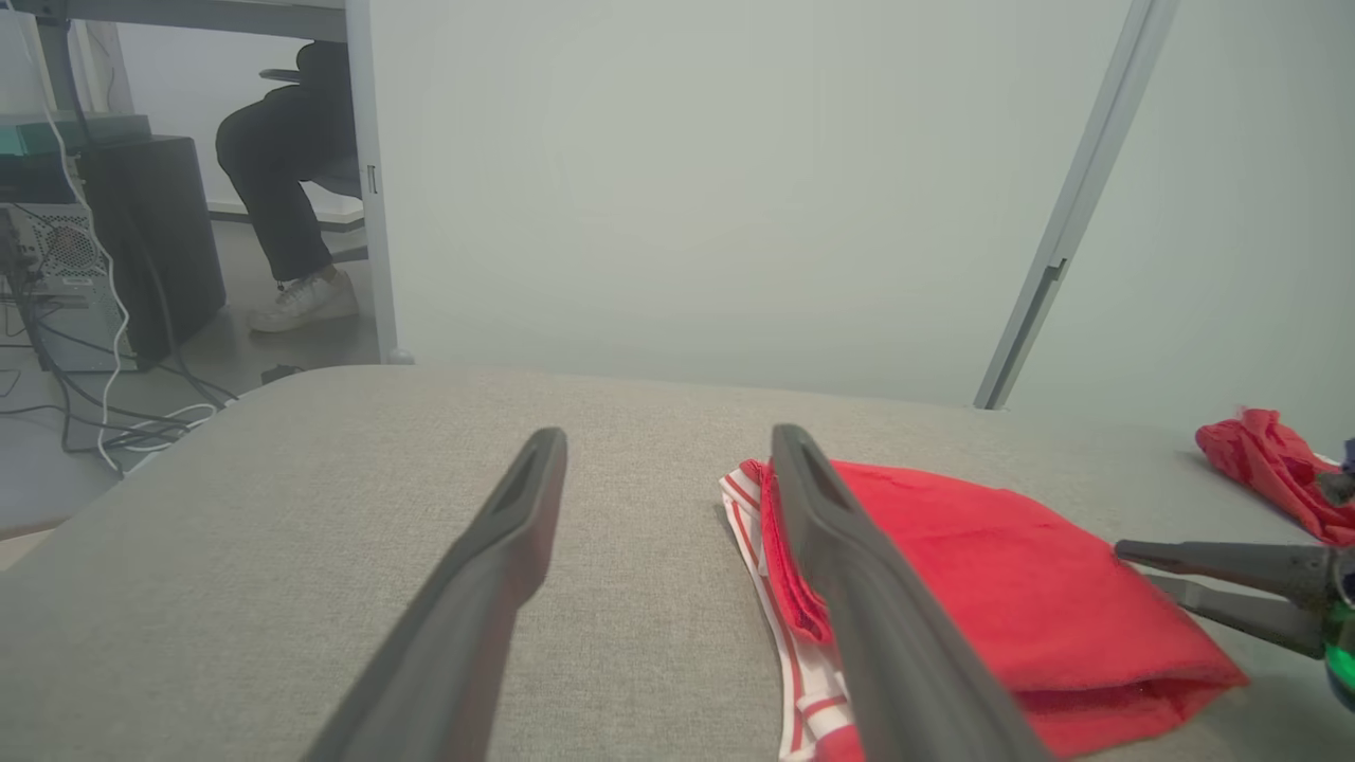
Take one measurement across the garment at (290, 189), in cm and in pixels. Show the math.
True size ≈ 50.7 cm
Edge pixels: (280, 88), (300, 277)
Apparent size = √((300 - 280)² + (277 - 88)²) = 190 px
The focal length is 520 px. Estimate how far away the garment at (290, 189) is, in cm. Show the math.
Distance from the camera = focal length · true size / apparent size = 520 · 50.7 / 190 = 138.8 cm
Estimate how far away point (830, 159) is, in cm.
74.7
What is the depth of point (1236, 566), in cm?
23.7
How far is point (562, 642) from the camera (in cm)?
23.6
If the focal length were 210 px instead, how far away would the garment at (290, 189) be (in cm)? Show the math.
Distance from the camera = focal length · true size / apparent size = 210 · 50.7 / 190 = 56.0 cm
